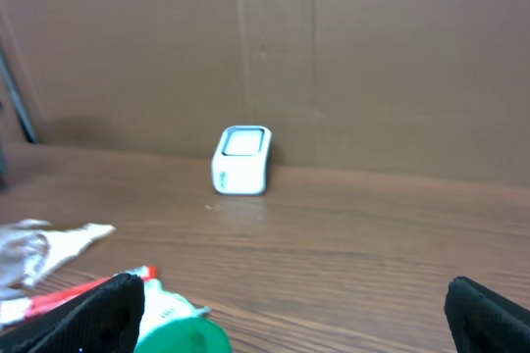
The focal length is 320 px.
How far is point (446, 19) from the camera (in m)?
0.49
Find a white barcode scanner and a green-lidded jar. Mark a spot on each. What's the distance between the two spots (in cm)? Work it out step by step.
White barcode scanner: at (241, 160), depth: about 54.1 cm
Green-lidded jar: at (181, 332), depth: about 20.6 cm
Offset in the image plane: about 12.9 cm
Depth offset = 54.1 - 20.6 = 33.5 cm
Total distance = sqrt(offset in the image plane^2 + depth offset^2) = sqrt(12.9^2 + 33.5^2) = 35.9 cm
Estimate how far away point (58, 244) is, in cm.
40.7
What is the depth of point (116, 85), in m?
0.75
